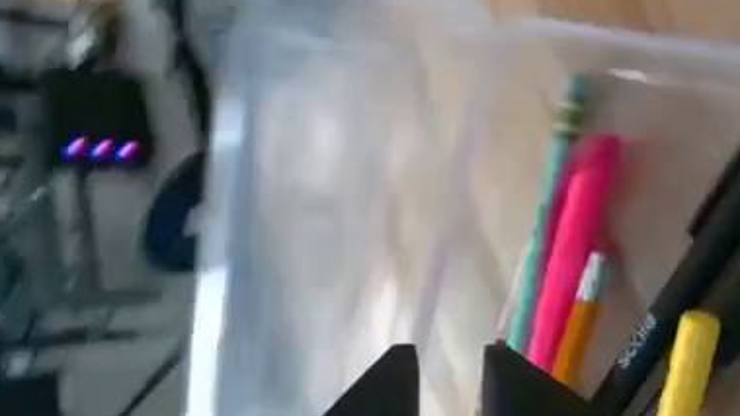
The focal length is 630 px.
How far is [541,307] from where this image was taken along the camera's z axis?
197 mm

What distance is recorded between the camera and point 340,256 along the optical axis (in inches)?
12.50

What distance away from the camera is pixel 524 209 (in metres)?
0.219

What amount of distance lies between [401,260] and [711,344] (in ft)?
0.489

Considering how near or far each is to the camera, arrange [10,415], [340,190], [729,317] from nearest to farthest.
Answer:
[729,317]
[340,190]
[10,415]

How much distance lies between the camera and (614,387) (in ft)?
0.571

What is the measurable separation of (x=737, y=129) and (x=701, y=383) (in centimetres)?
6.5

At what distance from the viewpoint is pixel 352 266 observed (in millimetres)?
309

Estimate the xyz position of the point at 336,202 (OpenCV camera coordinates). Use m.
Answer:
(-0.016, -0.002, 0.323)

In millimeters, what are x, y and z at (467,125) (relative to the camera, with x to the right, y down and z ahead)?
(38, -31, 244)

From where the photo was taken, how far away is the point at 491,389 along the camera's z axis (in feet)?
0.294

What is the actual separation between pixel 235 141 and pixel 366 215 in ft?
0.481

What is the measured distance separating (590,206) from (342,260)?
0.155 meters

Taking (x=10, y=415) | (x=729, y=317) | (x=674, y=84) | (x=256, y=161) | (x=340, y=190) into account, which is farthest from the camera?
(x=10, y=415)

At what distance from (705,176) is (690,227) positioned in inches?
0.61

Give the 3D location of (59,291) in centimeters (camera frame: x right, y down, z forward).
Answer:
(-83.4, 22.8, 172.2)

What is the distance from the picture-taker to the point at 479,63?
24.0 cm

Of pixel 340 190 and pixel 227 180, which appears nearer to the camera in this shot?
pixel 340 190

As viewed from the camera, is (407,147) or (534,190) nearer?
(534,190)

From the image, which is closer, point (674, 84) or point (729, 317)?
point (729, 317)

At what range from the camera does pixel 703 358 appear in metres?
0.145

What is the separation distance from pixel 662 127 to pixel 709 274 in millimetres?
45

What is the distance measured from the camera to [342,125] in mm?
319
